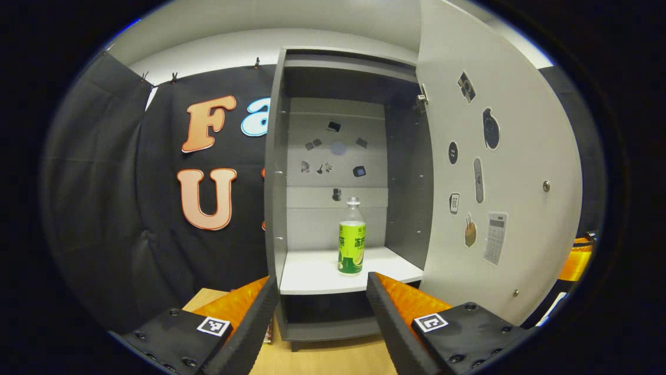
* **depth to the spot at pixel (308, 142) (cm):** 65.6
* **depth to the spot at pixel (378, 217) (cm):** 68.2
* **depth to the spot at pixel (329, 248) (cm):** 65.8
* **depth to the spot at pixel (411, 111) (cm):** 49.4
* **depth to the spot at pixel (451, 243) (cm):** 31.9
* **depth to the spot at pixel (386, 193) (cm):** 68.0
